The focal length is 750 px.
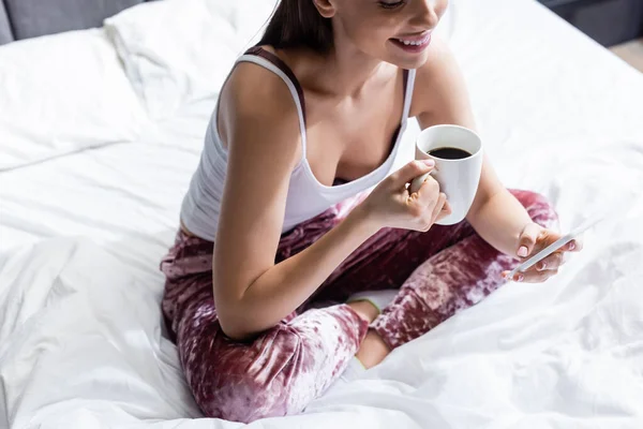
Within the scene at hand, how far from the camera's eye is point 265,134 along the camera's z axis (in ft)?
3.45

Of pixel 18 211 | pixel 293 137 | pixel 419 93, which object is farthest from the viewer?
pixel 18 211

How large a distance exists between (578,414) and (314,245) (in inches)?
17.4

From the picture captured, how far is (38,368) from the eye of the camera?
1.12 metres

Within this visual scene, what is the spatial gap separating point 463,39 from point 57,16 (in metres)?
1.07

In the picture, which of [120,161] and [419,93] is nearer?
[419,93]

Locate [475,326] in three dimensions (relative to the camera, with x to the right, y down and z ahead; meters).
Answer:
(0.25, 0.18, 1.24)

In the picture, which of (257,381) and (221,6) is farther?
(221,6)

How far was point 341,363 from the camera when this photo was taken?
120 centimetres

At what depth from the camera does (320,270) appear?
109cm

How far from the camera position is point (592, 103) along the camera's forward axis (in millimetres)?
1767

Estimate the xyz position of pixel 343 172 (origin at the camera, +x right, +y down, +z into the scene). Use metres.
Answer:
(0.04, -0.07, 1.29)

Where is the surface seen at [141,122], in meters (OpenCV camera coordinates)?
(-0.43, -0.22, 1.78)

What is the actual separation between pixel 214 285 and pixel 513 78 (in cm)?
110

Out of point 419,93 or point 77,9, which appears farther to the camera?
point 77,9

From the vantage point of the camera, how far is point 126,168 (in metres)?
1.68

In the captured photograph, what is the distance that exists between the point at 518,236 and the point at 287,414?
0.48 m

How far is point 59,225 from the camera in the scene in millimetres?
1528

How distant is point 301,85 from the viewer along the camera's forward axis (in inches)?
44.3

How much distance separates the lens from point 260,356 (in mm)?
1122

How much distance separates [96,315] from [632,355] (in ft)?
2.76

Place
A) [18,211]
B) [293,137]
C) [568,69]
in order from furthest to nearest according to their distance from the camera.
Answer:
[568,69] > [18,211] > [293,137]

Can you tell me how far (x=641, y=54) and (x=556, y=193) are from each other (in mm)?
1631
